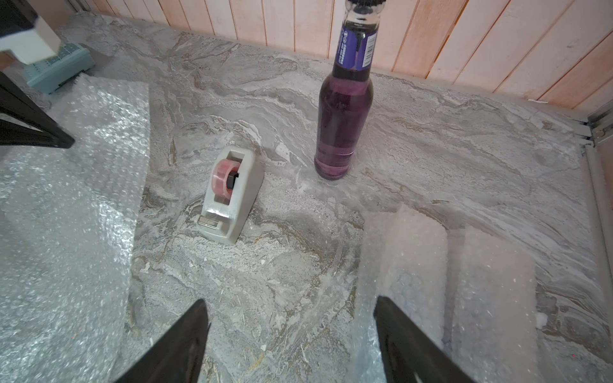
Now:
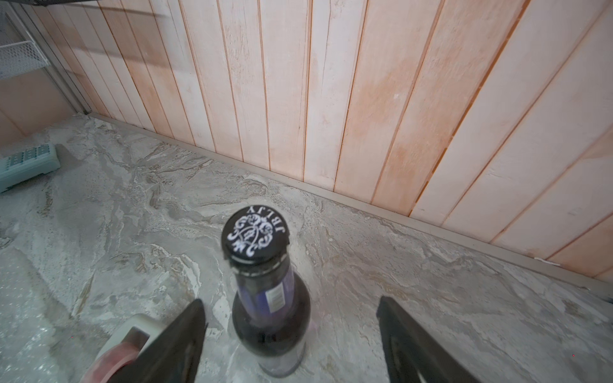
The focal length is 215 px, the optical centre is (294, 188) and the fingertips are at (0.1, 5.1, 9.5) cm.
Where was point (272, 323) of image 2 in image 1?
[358, 78]
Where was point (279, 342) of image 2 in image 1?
[352, 112]
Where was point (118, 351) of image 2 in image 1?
[226, 162]
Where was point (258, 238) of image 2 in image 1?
out of view
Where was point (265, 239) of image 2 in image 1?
out of view
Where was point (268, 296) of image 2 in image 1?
[368, 42]
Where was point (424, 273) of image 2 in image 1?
[437, 114]
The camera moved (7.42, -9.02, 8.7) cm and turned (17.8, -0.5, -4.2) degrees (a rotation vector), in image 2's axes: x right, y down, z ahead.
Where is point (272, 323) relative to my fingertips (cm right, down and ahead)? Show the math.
Match in image 1: (358, 78)
Lens distortion: small, but non-square pixels can throw off triangulation
Depth by eye ≈ 11.7 cm
Right of the camera ≈ -1.2 cm
Down from the camera ≈ 6.9 cm
Offset = (right, down, depth) - fingertips = (-1.2, 6.9, 11.7) - (0.1, 5.1, 9.5) = (-1.3, 1.8, 2.2) cm
Is that point where the fingertips would close? no
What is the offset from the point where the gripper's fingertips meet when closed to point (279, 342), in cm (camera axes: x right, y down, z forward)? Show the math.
Match in image 1: (352, 112)
Lens distortion: small, but non-square pixels can throw off triangulation
Depth by eye ≈ 13.0 cm
Right of the camera ≈ -0.9 cm
Down from the camera ≈ 8.7 cm
Offset = (right, down, depth) - fingertips = (-0.9, 8.7, 13.0) - (0.1, 5.1, 9.5) = (-1.0, 3.6, 3.5) cm
Is that point where the fingertips would close? no
